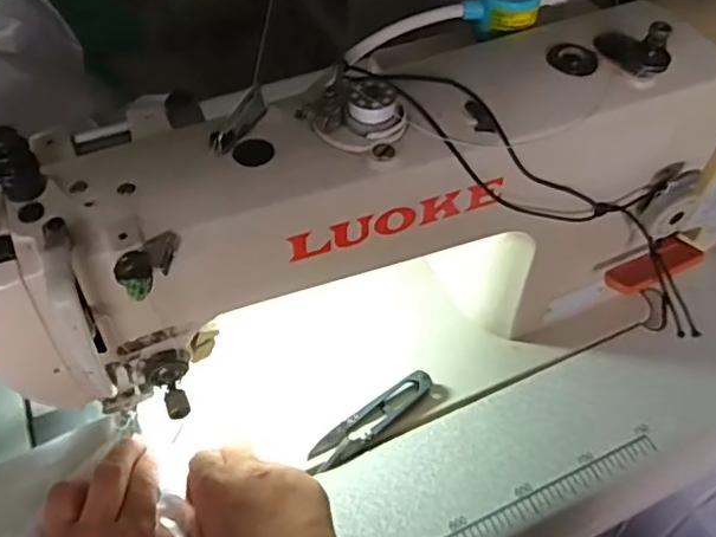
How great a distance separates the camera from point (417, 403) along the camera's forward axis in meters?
0.498

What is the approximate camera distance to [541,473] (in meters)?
0.472

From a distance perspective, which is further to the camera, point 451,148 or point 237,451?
point 237,451

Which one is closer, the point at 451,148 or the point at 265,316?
the point at 451,148

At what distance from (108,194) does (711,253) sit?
0.511 meters

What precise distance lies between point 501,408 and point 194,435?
0.723 ft

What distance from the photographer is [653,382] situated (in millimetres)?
523

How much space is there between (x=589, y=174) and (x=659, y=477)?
228 mm

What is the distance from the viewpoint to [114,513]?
0.403 meters

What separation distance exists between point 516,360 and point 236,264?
0.272 meters

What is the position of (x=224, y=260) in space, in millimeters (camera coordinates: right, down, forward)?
(-67, -5, 334)

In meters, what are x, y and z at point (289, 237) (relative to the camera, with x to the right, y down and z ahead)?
(-0.035, -0.017, 0.339)

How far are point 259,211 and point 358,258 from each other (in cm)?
7.1

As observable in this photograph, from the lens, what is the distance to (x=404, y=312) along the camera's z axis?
52.9 centimetres

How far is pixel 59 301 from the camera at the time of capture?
0.896 ft

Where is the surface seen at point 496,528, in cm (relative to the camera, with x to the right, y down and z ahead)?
(8.9, 16.7, 45.1)

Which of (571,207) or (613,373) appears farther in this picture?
(613,373)

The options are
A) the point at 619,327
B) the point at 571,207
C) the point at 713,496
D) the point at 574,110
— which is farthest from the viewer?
the point at 713,496

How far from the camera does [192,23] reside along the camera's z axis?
6.918ft

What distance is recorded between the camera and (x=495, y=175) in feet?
1.210

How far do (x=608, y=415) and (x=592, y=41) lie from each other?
0.267 m

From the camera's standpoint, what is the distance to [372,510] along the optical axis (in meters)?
0.454

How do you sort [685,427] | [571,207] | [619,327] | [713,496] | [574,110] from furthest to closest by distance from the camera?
[713,496] > [619,327] > [685,427] > [571,207] > [574,110]
